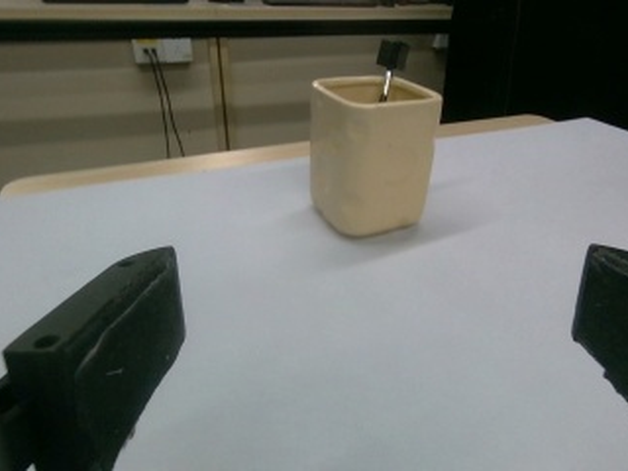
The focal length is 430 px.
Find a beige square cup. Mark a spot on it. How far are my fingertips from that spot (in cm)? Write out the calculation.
Where the fingertips would meet: at (370, 263), depth: about 11.4 cm
Beige square cup: at (371, 136), depth: about 29.3 cm
Ahead = object depth - fingertip depth = 29.3 - 11.4 = 17.9 cm
Right of the fingertips: about 1.6 cm
Down from the fingertips: about -7.6 cm
Total distance = sqrt(ahead^2 + right^2 + down^2) = sqrt(17.9^2 + 1.6^2 + (-7.6)^2) = 19.5 cm
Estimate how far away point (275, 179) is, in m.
0.435
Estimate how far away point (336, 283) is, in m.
0.298
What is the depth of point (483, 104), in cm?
152.3
